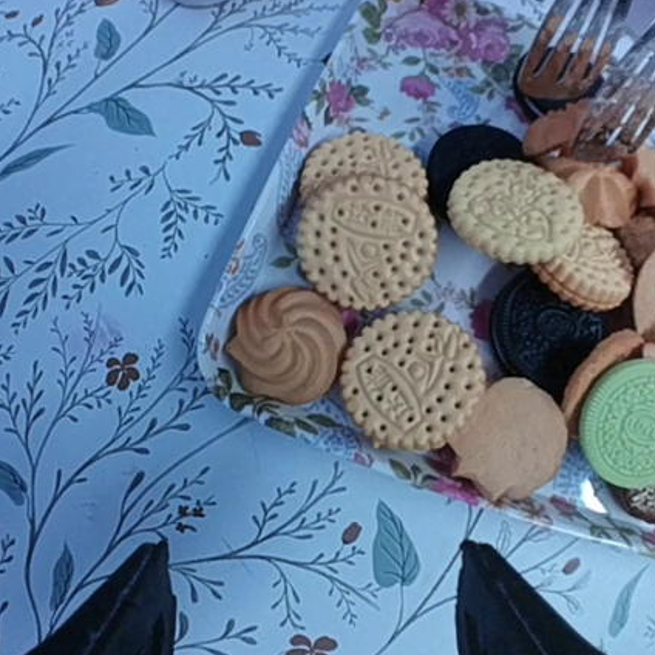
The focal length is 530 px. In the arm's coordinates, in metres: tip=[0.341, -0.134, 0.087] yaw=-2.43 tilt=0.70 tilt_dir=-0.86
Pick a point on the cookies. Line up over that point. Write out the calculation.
Cookies: at (515, 212)
Going straight down, the gripper lands at: (317, 512)
Gap right in the picture ~ 0.067 m
Gap up in the picture ~ 0.099 m
Picture right, in the arm's axes = (cos(yaw), sin(yaw)) = (cos(-2.43), sin(-2.43)) = (-0.757, -0.653)
Picture up, in the arm's axes = (-sin(yaw), cos(yaw)) = (0.653, -0.757)
Move = gap right * picture right + gap up * picture up = 0.067 * (-0.757, -0.653) + 0.099 * (0.653, -0.757) = (0.014, -0.119) m
New position = tip + move = (0.341, -0.134) + (0.014, -0.119) = (0.355, -0.253) m
Distance to move = sqrt(0.014**2 + (-0.119)**2) = 0.120 m
Lined up before the move (within 0.02 m)? 0.120 >= 0.02, so no
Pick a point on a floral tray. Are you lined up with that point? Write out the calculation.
Floral tray: at (399, 57)
Going straight down, the gripper lands at: (317, 512)
Gap right in the picture ~ 0.037 m
Gap up in the picture ~ 0.190 m
Picture right, in the arm's axes = (cos(yaw), sin(yaw)) = (cos(-2.43), sin(-2.43)) = (-0.757, -0.653)
Picture up, in the arm's axes = (-sin(yaw), cos(yaw)) = (0.653, -0.757)
Move = gap right * picture right + gap up * picture up = 0.037 * (-0.757, -0.653) + 0.190 * (0.653, -0.757) = (0.096, -0.168) m
New position = tip + move = (0.341, -0.134) + (0.096, -0.168) = (0.437, -0.302) m
Distance to move = sqrt(0.096**2 + (-0.168)**2) = 0.193 m
Lined up (within 0.02 m)? 0.193 >= 0.02, so no
